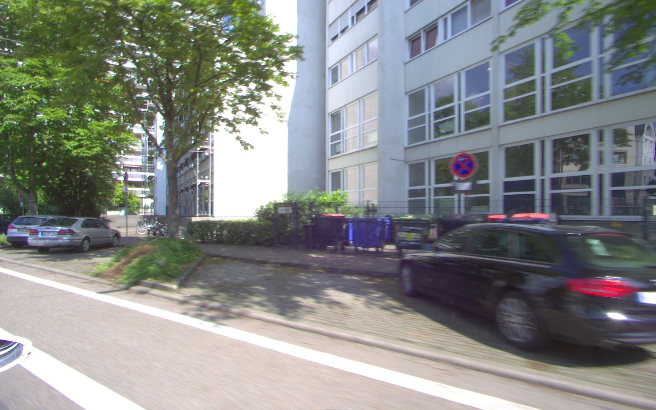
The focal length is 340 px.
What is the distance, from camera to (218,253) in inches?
512

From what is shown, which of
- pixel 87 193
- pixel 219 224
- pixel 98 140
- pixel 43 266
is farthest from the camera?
pixel 87 193

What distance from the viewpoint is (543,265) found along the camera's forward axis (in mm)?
3739

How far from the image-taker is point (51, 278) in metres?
8.17

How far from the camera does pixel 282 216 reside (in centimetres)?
1535

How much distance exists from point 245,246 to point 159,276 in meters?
8.00

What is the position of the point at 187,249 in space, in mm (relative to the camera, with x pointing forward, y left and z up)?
(11551, 4866, -1273)

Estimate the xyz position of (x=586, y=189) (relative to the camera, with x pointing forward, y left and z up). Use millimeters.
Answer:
(11352, -8738, 709)

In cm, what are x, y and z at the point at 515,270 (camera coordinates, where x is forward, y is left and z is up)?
(391, -218, -67)

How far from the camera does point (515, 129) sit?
13.4 meters

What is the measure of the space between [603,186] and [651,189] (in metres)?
1.19

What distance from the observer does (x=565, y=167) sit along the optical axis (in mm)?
15852

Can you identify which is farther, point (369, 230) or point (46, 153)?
point (46, 153)

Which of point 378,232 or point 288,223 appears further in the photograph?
point 288,223

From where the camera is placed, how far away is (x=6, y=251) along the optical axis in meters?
13.4

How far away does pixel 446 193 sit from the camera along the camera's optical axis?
19.9 meters

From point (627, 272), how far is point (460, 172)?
16.3 feet

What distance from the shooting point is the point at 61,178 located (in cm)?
2419

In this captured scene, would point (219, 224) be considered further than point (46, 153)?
No

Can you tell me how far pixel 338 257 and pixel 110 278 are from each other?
269 inches

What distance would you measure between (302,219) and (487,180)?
9.36 meters

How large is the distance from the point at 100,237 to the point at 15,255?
3094mm

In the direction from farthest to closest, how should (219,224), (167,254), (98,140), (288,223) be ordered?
1. (98,140)
2. (219,224)
3. (288,223)
4. (167,254)
